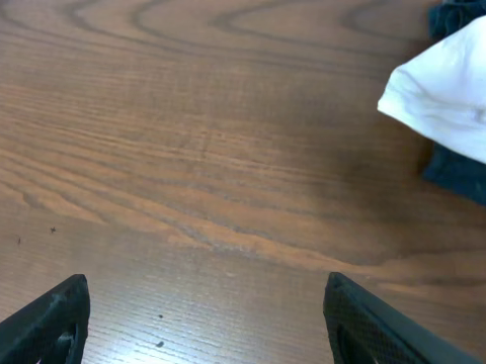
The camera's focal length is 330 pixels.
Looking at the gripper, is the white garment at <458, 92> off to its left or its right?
right
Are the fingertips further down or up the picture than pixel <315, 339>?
up
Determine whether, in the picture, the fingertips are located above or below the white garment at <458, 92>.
below
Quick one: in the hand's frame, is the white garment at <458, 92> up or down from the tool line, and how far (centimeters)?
up by 3.2 centimetres
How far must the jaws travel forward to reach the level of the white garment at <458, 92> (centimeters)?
16.4 centimetres
